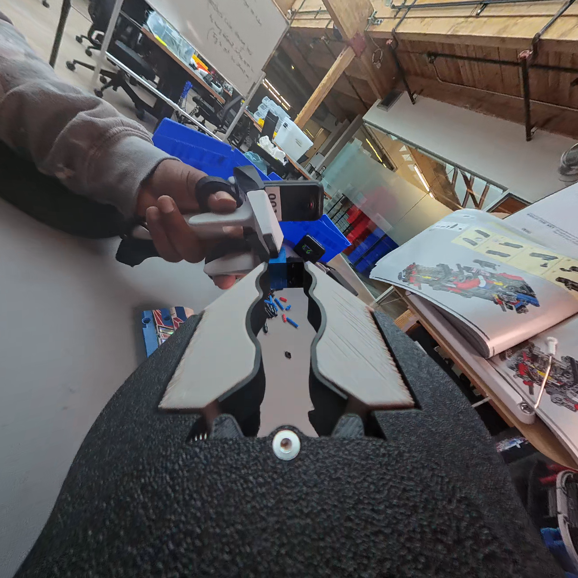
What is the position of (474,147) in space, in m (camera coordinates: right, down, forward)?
(2.887, -2.198, 3.779)

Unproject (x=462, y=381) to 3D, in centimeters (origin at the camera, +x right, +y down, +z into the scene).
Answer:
(109.8, 58.7, 153.2)

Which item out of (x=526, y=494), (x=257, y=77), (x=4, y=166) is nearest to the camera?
(x=4, y=166)

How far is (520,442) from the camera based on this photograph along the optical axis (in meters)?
0.422

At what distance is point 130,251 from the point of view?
0.752 feet

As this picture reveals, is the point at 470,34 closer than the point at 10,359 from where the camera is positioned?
No

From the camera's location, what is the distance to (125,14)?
2.043m

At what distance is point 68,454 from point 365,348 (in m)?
0.174

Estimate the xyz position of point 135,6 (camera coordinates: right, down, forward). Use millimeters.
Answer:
(-1307, -2408, 2067)

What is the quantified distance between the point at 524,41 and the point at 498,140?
4.155 feet

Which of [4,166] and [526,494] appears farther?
[526,494]

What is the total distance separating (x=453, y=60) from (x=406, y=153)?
140.3 cm

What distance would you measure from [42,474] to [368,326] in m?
0.179

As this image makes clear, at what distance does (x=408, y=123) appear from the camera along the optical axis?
4751 millimetres

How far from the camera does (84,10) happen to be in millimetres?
3954

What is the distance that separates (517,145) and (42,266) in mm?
5072

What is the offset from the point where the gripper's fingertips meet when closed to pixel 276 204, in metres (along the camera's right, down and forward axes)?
(-0.015, -0.083, 0.127)

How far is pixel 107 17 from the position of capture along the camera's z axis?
2.113 meters

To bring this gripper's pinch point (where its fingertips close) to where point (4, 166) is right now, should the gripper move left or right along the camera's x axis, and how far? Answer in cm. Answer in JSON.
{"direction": "left", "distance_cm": 25.8}

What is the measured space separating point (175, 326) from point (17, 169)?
0.682ft

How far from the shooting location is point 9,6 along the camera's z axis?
2.448m

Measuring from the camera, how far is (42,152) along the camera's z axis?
0.718 ft

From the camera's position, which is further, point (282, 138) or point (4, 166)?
point (282, 138)

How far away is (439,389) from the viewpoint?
0.221 feet

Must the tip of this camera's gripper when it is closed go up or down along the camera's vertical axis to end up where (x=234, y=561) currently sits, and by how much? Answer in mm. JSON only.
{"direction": "down", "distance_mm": 57}

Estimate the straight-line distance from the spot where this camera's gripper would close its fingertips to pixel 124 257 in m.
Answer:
0.177

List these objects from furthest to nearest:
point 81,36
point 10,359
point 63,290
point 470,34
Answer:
1. point 81,36
2. point 470,34
3. point 63,290
4. point 10,359
